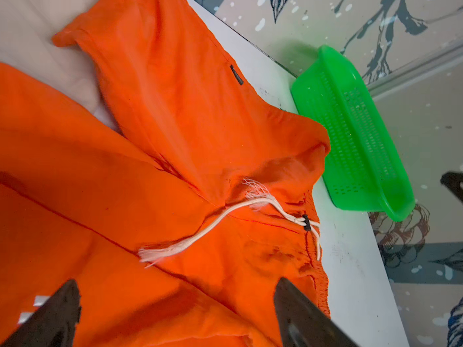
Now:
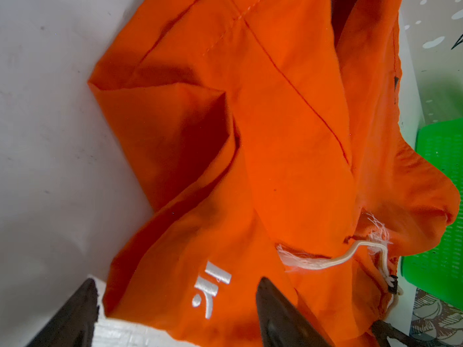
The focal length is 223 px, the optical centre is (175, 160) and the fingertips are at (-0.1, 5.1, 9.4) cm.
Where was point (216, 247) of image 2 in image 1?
[48, 281]
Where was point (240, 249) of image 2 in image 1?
[78, 270]
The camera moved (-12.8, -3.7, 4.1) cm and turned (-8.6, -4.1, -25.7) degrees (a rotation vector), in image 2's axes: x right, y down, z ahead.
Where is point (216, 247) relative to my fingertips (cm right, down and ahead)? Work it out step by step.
In image 1: (48, 281)
Lens distortion: small
With the camera's turn undone = (48, 281) rotated by (8.6, 4.1, 25.7) degrees = (44, 182)
Shift in x = 44 - 216 = -172 px
Pixels from centre = 44 - 175 = -131 px
Depth = (focal length * move right - pixels from centre * move ahead) / shift = (223 * (-12.8) - (-131) * 4.1) / (-172) = (-2854.4 - (-537.1)) / (-172) = -2317.3 / (-172) = 13.5 cm
Right of the camera ≈ 2.5 cm
Down from the camera ≈ 4.9 cm
From the fingertips = (right, down, depth) - fingertips = (2.5, 4.9, 13.5) - (-0.1, 5.1, 9.4) = (2.6, -0.2, 4.1) cm
If I closed now, would that point be between the fingertips? no
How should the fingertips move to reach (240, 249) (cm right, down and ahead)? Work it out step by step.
In image 1: (78, 270)
Lens distortion: small
With the camera's turn undone = (78, 270) rotated by (8.6, 4.1, 25.7) degrees = (72, 185)
Shift in x = 72 - 240 = -168 px
Pixels from centre = 72 - 175 = -103 px
Depth = (focal length * move right - pixels from centre * move ahead) / shift = (223 * (-12.8) - (-103) * 4.1) / (-168) = (-2854.4 - (-422.3)) / (-168) = -2432.1 / (-168) = 14.5 cm
Right of the camera ≈ 4.2 cm
Down from the camera ≈ 5.4 cm
From the fingertips = (right, down, depth) - fingertips = (4.2, 5.4, 14.5) - (-0.1, 5.1, 9.4) = (4.3, 0.3, 5.1) cm
If I closed now, would that point be between the fingertips? no
